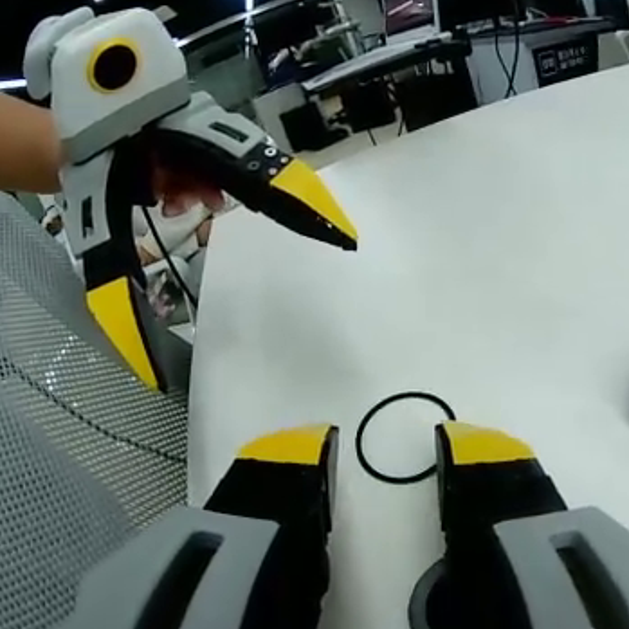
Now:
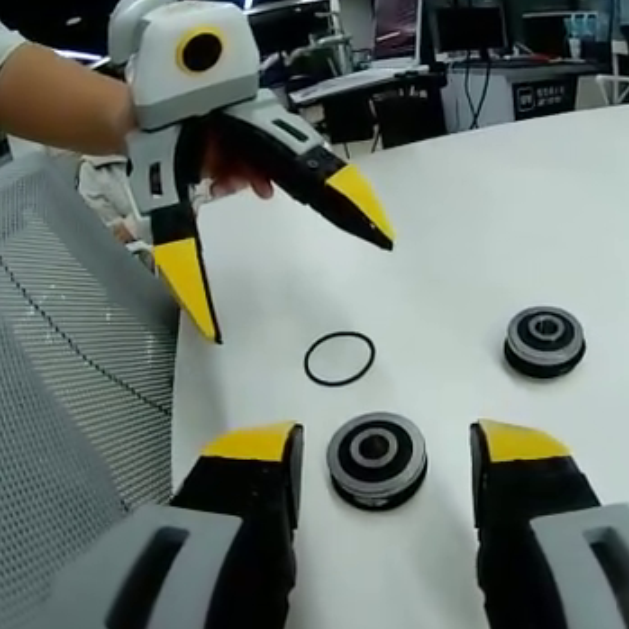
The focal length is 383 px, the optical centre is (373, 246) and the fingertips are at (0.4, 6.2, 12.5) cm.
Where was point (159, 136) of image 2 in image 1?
[90, 166]
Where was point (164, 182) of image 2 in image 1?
[96, 218]
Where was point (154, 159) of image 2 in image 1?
[85, 194]
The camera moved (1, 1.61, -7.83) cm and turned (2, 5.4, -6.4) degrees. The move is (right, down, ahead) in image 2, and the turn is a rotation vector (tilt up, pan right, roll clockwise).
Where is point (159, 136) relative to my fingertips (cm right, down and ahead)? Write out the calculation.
In image 1: (90, 166)
Lens distortion: too large to triangulate
Depth by eye: about 18.4 cm
Right of the camera: about -12.0 cm
Down from the camera: about -6.2 cm
Offset = (right, down, depth) - fingertips = (-12.0, -6.2, 18.4) - (0.4, 6.2, 12.5) = (-12.4, -12.4, 5.9) cm
Is that point where the fingertips would close? no
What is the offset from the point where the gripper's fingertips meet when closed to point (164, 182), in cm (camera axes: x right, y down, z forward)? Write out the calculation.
In image 1: (96, 218)
Lens distortion: too large to triangulate
Depth by eye: about 16.9 cm
Right of the camera: about -10.4 cm
Down from the camera: about -3.2 cm
Offset = (right, down, depth) - fingertips = (-10.4, -3.2, 16.9) - (0.4, 6.2, 12.5) = (-10.8, -9.4, 4.4) cm
Is that point where the fingertips would close? no
